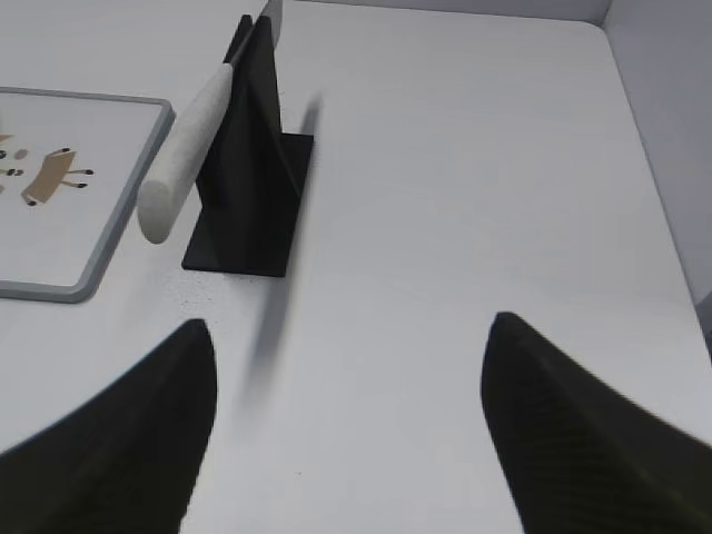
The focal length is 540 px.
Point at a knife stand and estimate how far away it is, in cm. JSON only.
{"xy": [250, 168], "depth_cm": 40.0}
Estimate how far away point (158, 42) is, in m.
0.589
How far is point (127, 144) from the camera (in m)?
0.493
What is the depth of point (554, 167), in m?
0.503
